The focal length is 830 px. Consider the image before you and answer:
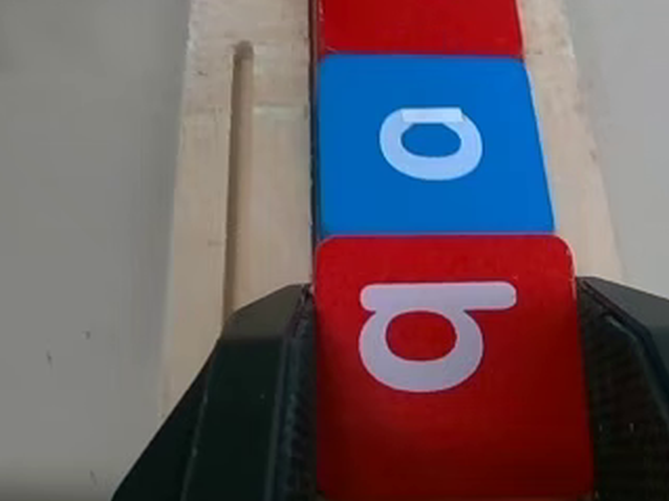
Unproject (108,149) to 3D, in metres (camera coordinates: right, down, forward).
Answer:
(-0.035, -0.015, 0.127)

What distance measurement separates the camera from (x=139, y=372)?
4.36 inches

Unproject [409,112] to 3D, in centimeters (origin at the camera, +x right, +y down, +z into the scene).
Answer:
(1.1, -1.9, 11.4)

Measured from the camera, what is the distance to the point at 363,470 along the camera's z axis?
0.086 meters

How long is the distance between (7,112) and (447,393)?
0.084 metres

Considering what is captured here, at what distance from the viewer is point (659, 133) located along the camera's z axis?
13.4 centimetres

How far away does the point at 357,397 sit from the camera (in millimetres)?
89

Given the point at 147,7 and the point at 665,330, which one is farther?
the point at 147,7

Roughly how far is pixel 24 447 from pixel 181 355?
0.022 meters

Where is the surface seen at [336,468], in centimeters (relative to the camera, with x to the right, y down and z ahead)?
(0.0, 2.3, 8.7)

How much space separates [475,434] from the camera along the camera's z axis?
8.7 centimetres

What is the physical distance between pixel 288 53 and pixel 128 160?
3.0 cm

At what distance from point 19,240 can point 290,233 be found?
0.128 ft

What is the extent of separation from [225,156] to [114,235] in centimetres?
2.0

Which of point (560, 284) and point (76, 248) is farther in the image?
point (76, 248)

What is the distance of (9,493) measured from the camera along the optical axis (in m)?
0.103

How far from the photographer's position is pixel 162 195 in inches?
4.87

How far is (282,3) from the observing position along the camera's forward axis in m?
0.135

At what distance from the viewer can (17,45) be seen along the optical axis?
136 millimetres

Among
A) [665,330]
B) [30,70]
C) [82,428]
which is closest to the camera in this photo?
[665,330]

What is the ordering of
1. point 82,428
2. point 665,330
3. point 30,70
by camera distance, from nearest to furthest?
point 665,330 < point 82,428 < point 30,70

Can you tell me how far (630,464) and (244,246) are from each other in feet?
0.196

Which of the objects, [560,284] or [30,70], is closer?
[560,284]
